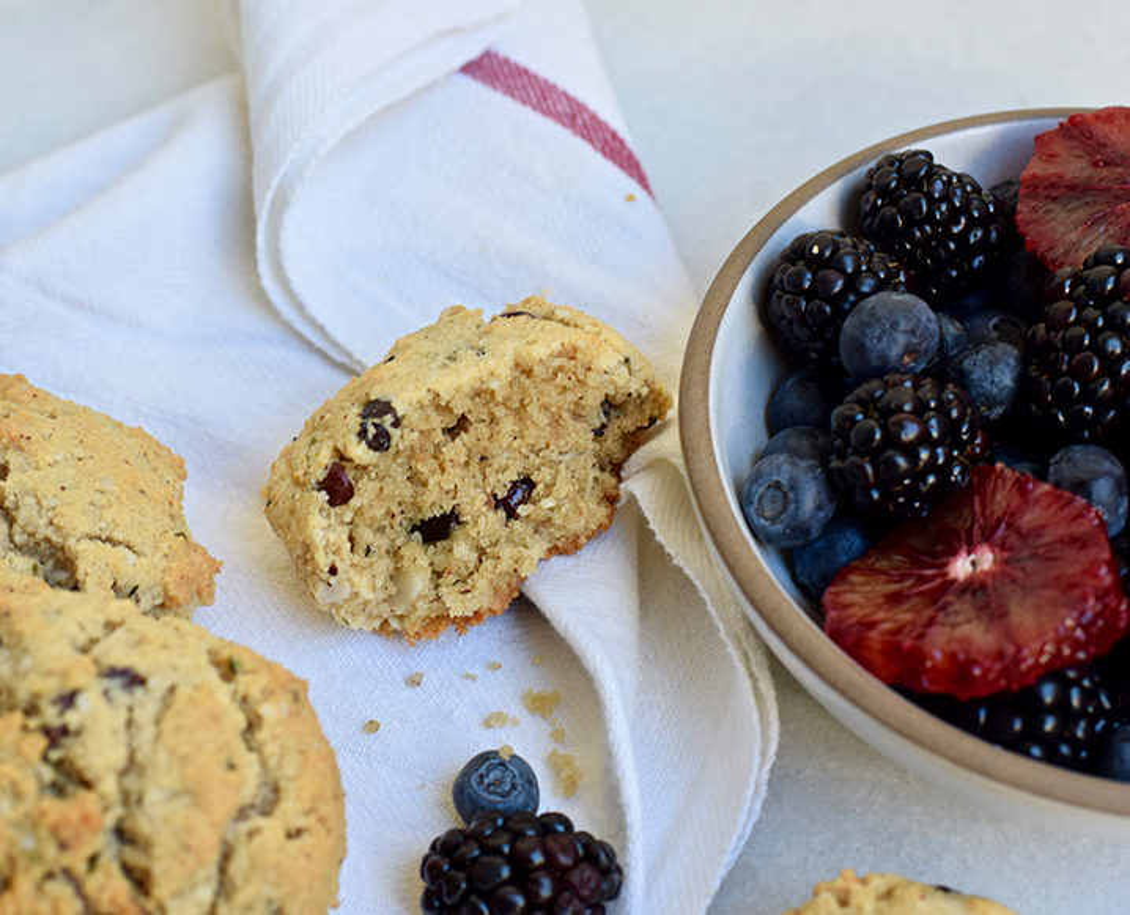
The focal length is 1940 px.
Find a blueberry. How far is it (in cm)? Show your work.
Location: (888, 336)
Opposite edges: (839, 353), (937, 320)
Apparent size = √((937 − 839)² + (353 − 320)²) = 103 px
True size ≈ 1.5 cm
Distance = focal length × true size ÷ apparent size = 1940 × 1.5 ÷ 103 = 28.3 cm
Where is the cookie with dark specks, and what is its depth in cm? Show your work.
Location: (460, 465)
Opposite edges: (302, 575), (633, 348)
Apparent size = √((633 − 302)² + (575 − 348)²) = 401 px
True size ≈ 6.3 cm
Distance = focal length × true size ÷ apparent size = 1940 × 6.3 ÷ 401 = 30.5 cm
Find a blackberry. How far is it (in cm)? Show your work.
Location: (518, 868)
Opposite edges: (420, 868), (619, 866)
Apparent size = √((619 − 420)² + (868 − 866)²) = 199 px
True size ≈ 2.8 cm
Distance = focal length × true size ÷ apparent size = 1940 × 2.8 ÷ 199 = 27.3 cm
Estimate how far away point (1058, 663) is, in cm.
26.1
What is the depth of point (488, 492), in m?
0.306
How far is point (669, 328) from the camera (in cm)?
33.5
